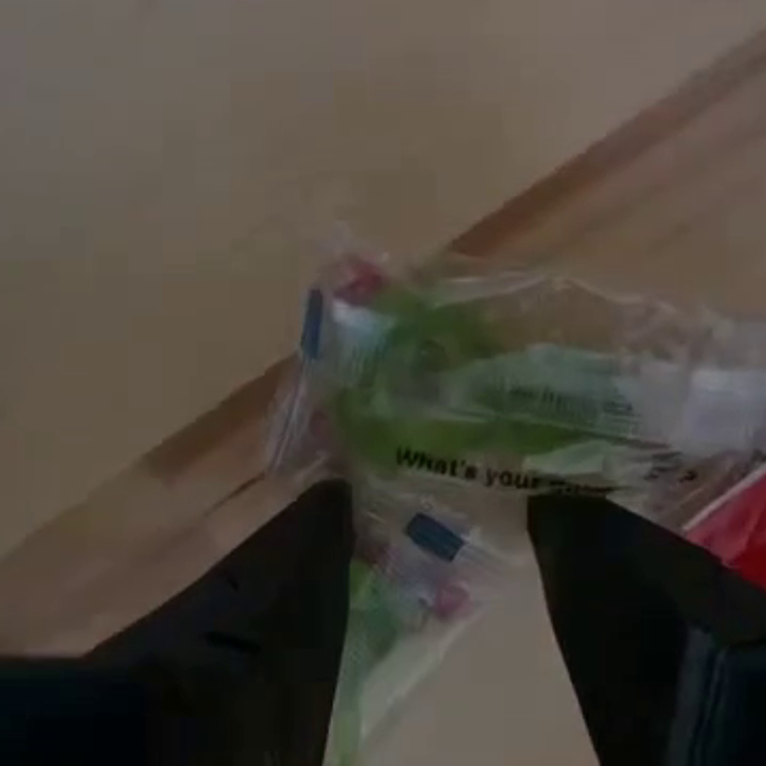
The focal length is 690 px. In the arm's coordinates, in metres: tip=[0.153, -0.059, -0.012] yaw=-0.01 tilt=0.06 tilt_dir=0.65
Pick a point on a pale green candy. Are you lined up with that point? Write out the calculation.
Pale green candy: at (540, 395)
Where the gripper would land: (435, 511)
Offset right in the picture: about 0.013 m
Offset up in the picture: about 0.021 m
Picture right, in the arm's axes = (cos(yaw), sin(yaw)) = (cos(-0.01), sin(-0.01)) = (1.000, -0.010)
Picture up, in the arm's axes = (-sin(yaw), cos(yaw)) = (0.010, 1.000)
Move = offset right * picture right + offset up * picture up = 0.013 * (1.000, -0.010) + 0.021 * (0.010, 1.000) = (0.013, 0.021) m
Target = tip + move = (0.153, -0.059) + (0.013, 0.021) = (0.166, -0.038) m
Distance to move = sqrt(0.013^2 + 0.021^2) = 0.025 m
Lined up (within 0.02 m)? 0.025 >= 0.02, so no
